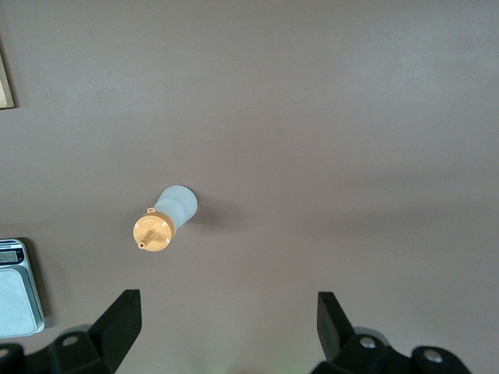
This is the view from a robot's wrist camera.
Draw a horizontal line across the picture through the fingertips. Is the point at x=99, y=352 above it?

no

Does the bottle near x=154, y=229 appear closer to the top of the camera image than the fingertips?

yes

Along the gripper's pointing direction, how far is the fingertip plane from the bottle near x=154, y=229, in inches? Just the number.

9.6

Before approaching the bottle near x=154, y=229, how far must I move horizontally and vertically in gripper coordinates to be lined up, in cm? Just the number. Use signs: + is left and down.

[11.8, 2.4]

